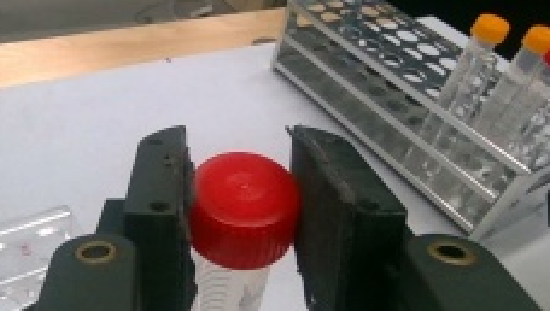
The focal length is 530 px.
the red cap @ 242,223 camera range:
93 mm
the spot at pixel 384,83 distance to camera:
453 mm
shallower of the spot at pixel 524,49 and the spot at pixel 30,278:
the spot at pixel 30,278
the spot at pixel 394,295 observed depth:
80 mm
